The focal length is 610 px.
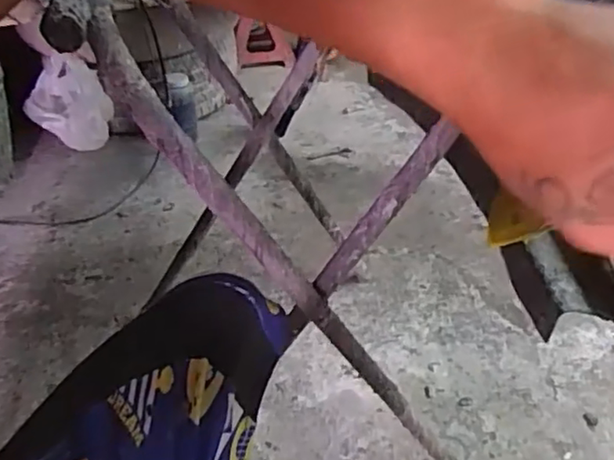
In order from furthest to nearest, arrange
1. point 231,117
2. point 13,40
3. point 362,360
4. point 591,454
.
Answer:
point 231,117 > point 13,40 > point 591,454 > point 362,360

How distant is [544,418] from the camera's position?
3.493 ft

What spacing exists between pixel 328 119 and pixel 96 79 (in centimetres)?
71.0

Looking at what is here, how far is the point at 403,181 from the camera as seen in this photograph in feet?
2.060

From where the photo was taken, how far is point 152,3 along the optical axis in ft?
5.248

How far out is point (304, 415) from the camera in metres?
1.069

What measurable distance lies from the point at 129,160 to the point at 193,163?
1.305m

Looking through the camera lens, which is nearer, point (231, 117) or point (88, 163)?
point (88, 163)

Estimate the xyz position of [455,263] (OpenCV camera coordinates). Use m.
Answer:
(0.338, 0.076, 1.393)

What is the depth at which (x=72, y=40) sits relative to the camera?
0.427m

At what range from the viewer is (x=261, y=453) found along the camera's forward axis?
3.286 feet

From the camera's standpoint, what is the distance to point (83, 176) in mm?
1731

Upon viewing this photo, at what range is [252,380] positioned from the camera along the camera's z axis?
2.063 ft

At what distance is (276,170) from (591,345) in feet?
3.022

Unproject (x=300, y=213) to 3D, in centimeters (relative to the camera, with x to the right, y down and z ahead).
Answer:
(-1.7, -4.0, 153.1)

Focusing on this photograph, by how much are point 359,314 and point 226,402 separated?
2.303 ft

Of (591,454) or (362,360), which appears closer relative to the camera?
(362,360)

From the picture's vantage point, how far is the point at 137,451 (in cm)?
53.2

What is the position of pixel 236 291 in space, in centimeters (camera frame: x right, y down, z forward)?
(-7.1, 6.3, 62.3)

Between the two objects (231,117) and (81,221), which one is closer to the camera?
(81,221)

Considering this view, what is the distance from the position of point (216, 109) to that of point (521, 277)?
5.022 ft

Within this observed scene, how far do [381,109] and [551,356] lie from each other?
43.01 inches

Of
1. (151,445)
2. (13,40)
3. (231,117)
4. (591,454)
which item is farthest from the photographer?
(231,117)
